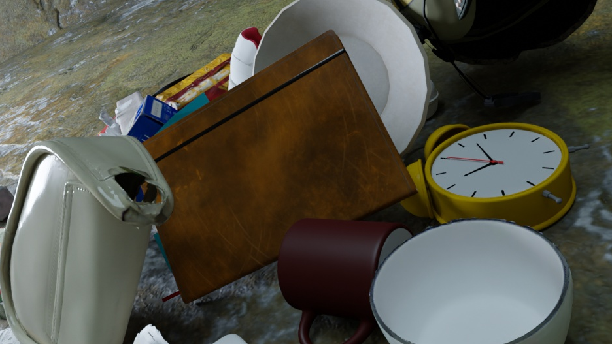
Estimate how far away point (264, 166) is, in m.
0.541
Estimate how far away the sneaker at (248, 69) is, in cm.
66.4
